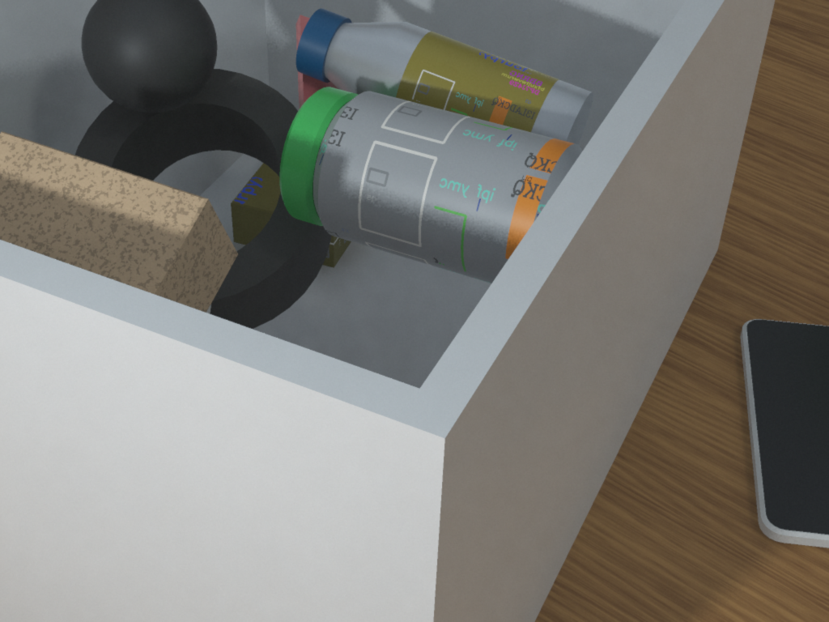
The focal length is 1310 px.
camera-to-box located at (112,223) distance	42.7 centimeters
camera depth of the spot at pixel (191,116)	59.1 centimeters
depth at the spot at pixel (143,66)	53.4 centimeters
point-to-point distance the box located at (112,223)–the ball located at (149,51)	13.0 centimeters
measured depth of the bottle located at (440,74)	55.1 centimeters
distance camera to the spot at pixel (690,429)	64.1 centimeters
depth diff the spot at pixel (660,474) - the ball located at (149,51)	8.7 centimeters
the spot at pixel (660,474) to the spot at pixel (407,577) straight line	27.2 centimeters
